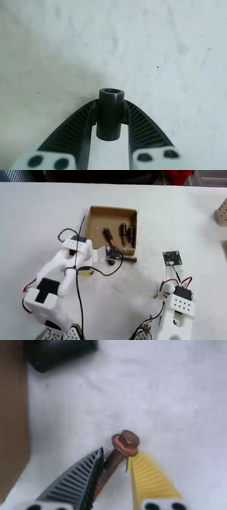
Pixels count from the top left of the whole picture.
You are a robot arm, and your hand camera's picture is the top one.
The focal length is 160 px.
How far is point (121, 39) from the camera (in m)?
0.141
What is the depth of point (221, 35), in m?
0.152
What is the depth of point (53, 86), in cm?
13.8
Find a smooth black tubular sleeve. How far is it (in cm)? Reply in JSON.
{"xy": [110, 122], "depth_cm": 12.0}
